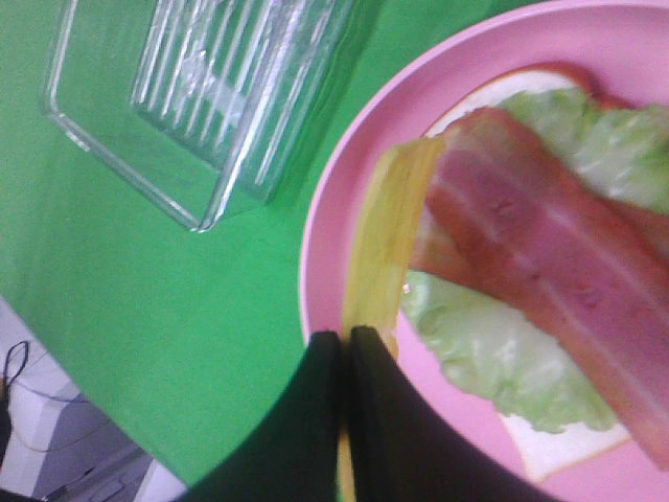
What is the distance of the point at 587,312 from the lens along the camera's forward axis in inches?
6.89

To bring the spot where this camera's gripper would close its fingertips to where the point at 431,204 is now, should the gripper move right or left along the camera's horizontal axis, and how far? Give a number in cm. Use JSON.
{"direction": "right", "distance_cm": 3.7}

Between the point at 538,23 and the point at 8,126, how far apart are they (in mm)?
370

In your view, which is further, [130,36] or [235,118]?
[130,36]

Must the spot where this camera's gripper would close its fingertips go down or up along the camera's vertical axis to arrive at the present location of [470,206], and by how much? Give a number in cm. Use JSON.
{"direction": "up", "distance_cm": 4.1}

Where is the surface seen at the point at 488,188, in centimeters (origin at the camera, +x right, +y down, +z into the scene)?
(5.5, -1.6, 18.7)

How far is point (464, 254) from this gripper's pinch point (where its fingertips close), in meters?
0.092

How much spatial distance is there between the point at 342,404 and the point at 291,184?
0.175 metres

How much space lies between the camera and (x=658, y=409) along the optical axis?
0.168 m

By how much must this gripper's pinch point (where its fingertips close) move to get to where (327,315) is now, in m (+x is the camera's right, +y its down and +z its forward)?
(-0.003, 0.006, 0.114)

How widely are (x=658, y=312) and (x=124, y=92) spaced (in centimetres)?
29.6

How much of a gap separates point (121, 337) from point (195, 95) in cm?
17.2

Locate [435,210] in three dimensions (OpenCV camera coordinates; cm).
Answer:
(3.8, -0.8, 19.8)

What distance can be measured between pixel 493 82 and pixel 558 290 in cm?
7.8

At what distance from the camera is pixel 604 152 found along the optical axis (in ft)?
0.578

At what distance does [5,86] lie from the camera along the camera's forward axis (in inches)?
15.01

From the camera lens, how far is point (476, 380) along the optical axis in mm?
207

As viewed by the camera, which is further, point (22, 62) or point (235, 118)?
point (22, 62)

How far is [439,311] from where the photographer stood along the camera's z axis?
21.0 centimetres

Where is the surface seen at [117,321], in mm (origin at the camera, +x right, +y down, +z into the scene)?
(-146, 60, 353)

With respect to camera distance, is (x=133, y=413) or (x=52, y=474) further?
(x=52, y=474)

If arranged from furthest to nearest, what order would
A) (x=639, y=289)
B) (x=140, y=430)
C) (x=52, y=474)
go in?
(x=52, y=474) → (x=140, y=430) → (x=639, y=289)

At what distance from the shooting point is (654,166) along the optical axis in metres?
0.169

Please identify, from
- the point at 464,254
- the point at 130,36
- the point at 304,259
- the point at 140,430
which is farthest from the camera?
the point at 140,430

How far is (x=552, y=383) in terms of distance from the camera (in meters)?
0.192

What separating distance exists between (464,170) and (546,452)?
111 mm

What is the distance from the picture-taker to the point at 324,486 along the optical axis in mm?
63
